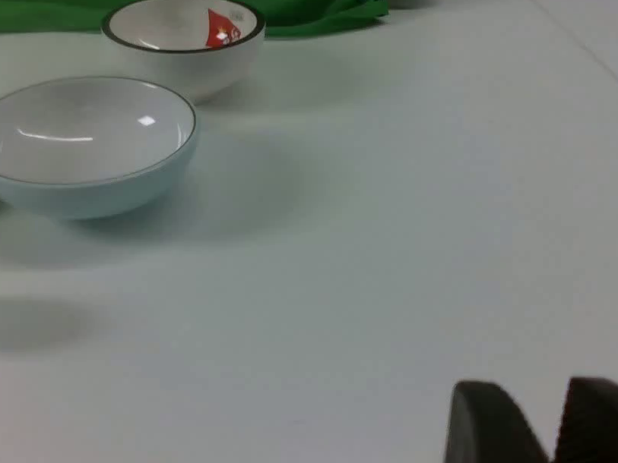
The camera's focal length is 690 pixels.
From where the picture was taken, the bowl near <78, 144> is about 455 millimetres away.
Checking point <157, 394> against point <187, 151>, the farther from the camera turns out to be point <187, 151>.
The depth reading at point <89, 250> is 370 millimetres.
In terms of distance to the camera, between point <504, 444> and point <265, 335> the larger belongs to point <265, 335>.
